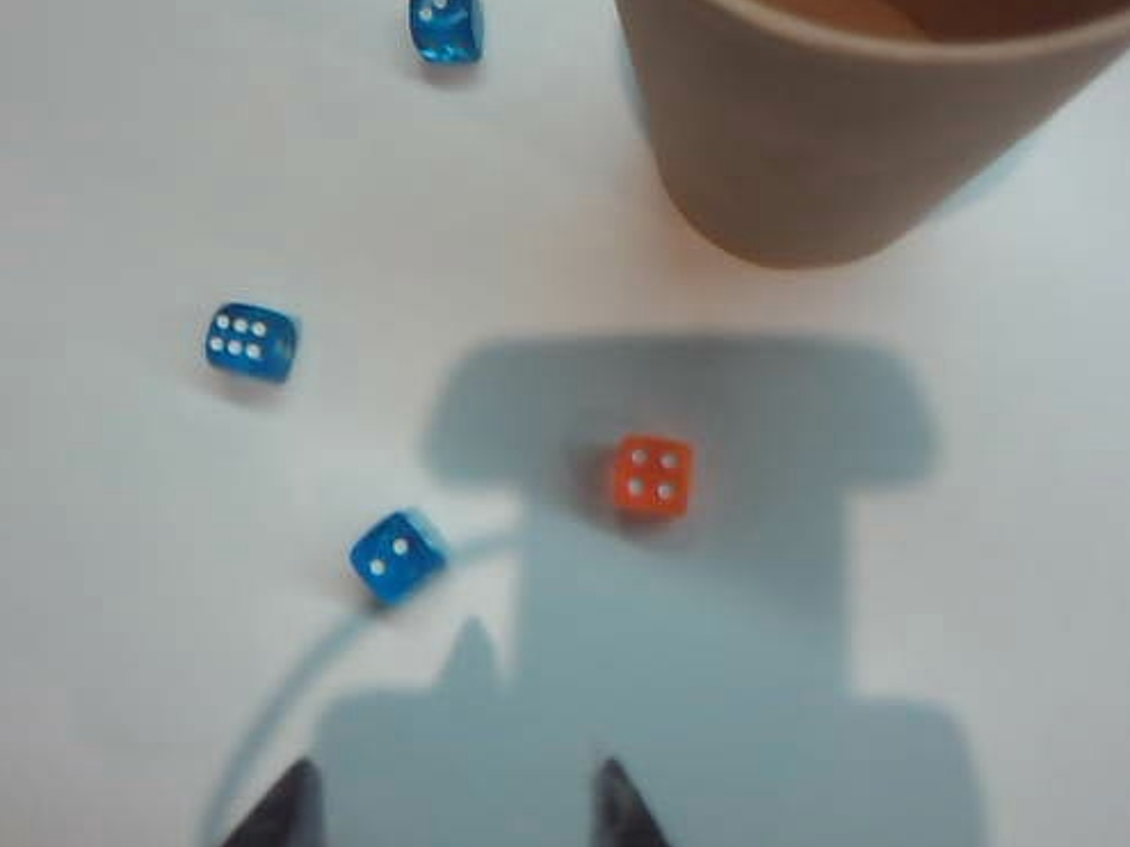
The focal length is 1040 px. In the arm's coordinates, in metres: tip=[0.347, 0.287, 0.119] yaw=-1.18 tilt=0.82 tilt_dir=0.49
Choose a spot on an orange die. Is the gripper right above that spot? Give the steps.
Orange die: at (649, 466)
Going straight down, the gripper lands at: (551, 709)
Gap right in the picture ≈ 0.016 m
Gap up in the picture ≈ 0.038 m
Picture right, in the arm's axes = (cos(yaw), sin(yaw)) = (cos(-1.18), sin(-1.18)) = (0.381, -0.925)
Picture up, in the arm's axes = (-sin(yaw), cos(yaw)) = (0.925, 0.381)
Move = gap right × picture right + gap up × picture up = 0.016 × (0.381, -0.925) + 0.038 × (0.925, 0.381) = (0.041, 0.000) m
Target = tip + move = (0.347, 0.287) + (0.041, 0.000) = (0.388, 0.287) m
Distance to move = √(0.041² + 0.000²) = 0.041 m
Lined up (within 0.02 m)? 0.041 ≥ 0.02, so no
